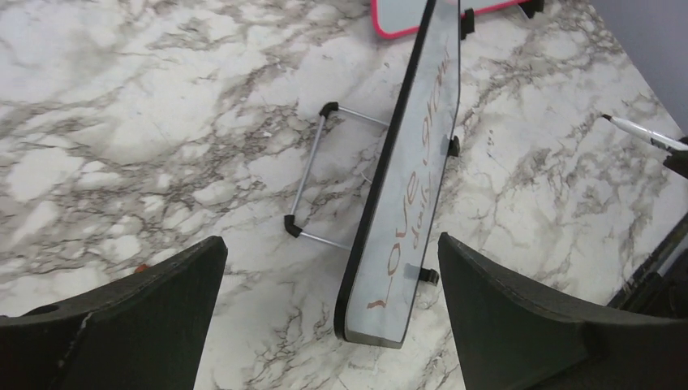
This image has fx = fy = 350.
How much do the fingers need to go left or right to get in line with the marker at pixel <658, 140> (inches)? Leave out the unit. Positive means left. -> -9.9
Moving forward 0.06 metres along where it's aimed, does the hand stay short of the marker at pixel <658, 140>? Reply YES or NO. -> YES.
